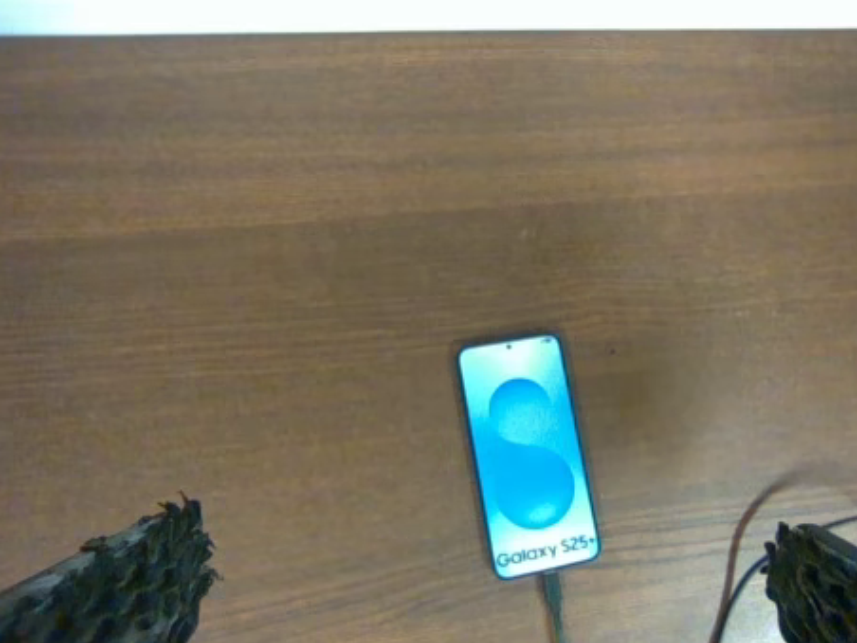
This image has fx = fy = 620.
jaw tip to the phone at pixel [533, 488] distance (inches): 13.1
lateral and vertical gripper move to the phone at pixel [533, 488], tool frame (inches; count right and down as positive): (0.9, 8.1)
